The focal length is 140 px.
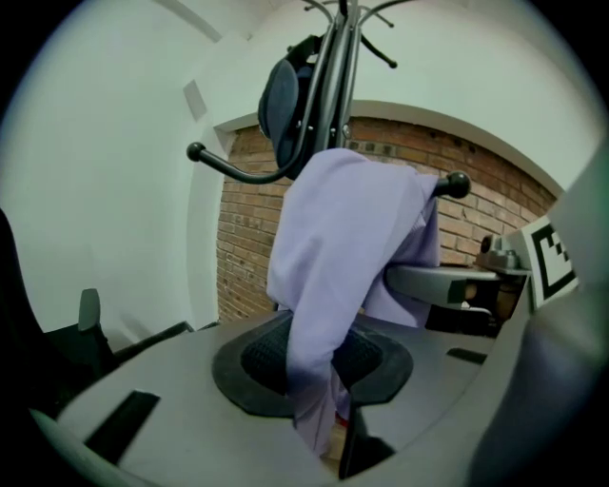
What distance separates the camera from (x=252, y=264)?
736 millimetres

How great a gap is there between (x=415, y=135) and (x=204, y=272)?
1301 millimetres

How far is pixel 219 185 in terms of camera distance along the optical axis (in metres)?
0.76

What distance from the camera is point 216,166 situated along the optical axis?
125 millimetres

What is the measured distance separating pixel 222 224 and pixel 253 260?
0.32 meters

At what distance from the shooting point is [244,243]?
0.74 meters

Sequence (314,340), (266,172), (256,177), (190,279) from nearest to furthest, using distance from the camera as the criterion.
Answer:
1. (314,340)
2. (256,177)
3. (266,172)
4. (190,279)

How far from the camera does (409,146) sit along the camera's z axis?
1.372 ft

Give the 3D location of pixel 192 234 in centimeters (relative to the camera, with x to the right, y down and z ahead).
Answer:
(-64.4, -4.5, 69.2)

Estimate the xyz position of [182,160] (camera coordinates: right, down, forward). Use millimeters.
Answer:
(-704, -468, 599)

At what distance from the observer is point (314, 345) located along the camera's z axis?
74 mm

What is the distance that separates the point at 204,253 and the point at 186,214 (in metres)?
0.26

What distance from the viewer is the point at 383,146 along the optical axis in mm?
455

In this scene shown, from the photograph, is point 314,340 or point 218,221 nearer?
point 314,340

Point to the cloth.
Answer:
(333, 257)

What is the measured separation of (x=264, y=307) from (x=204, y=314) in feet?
1.71

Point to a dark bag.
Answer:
[281,106]

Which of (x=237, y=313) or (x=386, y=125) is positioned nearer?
(x=386, y=125)

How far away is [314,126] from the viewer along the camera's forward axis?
0.13m
